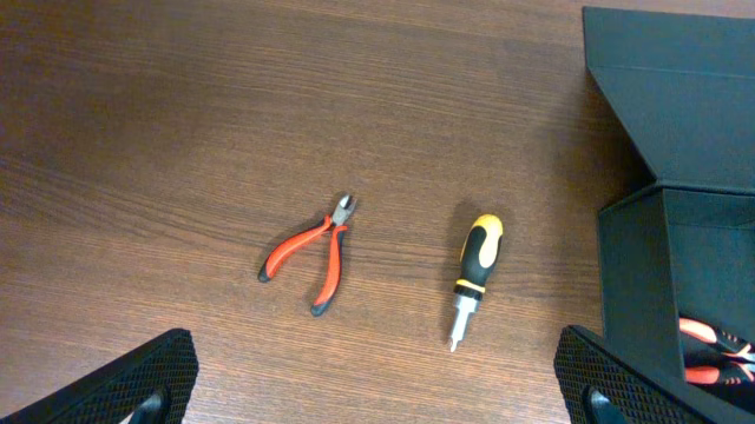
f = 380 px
(1) Hey, is the orange-and-black pliers at (334, 219) within 50 centimeters of your fingertips right now?
(1) Yes (2) No
Solution: 1
(2) how far from the screwdriver at (480, 249) are the gripper tips right now
(1) 24.2 centimeters (2) 50.9 centimeters
Solution: 1
